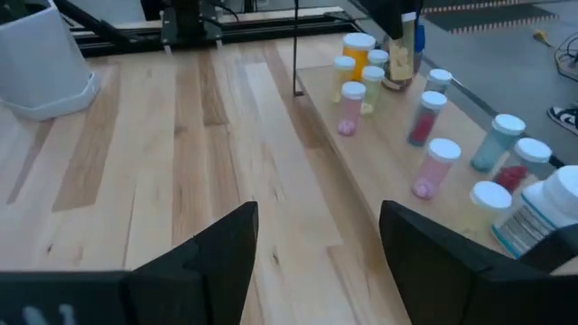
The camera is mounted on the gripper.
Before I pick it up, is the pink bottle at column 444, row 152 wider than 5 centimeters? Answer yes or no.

No.

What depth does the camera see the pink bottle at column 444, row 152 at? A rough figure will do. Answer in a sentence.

The estimated depth of the pink bottle at column 444, row 152 from the camera is 0.25 meters.

